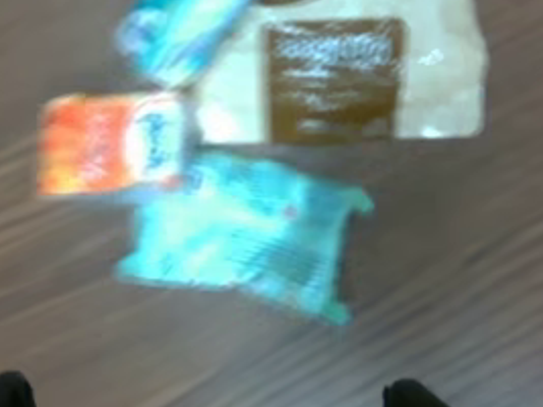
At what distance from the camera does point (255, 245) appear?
From the lens, point (255, 245) is about 340 millimeters away.

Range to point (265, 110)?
In camera coordinates, point (265, 110) has a depth of 343 millimeters.

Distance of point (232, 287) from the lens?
The camera is separated from point (232, 287) by 368 millimeters.

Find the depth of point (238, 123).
In this image, the depth of point (238, 123) is roughly 347 millimeters.

